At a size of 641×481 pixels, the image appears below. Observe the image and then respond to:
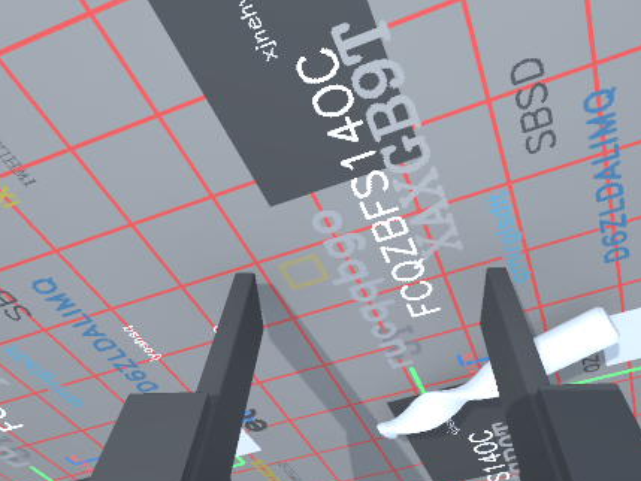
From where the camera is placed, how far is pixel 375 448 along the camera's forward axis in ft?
0.677

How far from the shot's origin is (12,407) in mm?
195

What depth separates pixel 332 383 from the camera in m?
0.182

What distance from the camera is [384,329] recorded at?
0.165 meters

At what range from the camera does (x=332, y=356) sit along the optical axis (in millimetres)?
173

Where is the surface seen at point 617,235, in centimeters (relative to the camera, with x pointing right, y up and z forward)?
(8.2, 0.1, 13.9)

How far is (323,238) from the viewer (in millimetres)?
144

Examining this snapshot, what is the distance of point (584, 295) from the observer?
0.153 metres

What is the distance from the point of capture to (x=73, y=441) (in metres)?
0.207

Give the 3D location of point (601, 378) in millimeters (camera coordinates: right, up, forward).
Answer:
(97, -48, 176)

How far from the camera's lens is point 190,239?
146mm
